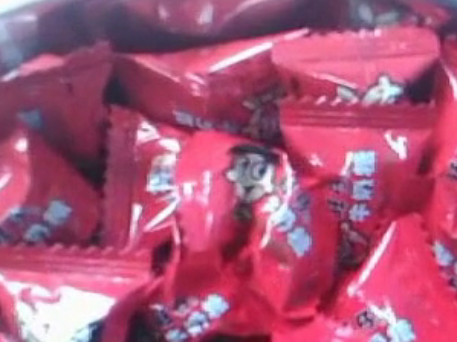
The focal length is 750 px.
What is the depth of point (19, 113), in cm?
13.5
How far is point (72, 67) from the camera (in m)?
0.133
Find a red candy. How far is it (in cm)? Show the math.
Location: (369, 67)
Edges: (280, 77), (437, 59)
Size in pixels = sqrt((437 - 280)^2 + (77 - 59)^2) = 158 px
Physical size: about 2.9 cm
Distance = focal length * physical size / size in pixels = 750 * 2.9 / 158 = 13.8 cm
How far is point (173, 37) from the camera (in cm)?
14.8
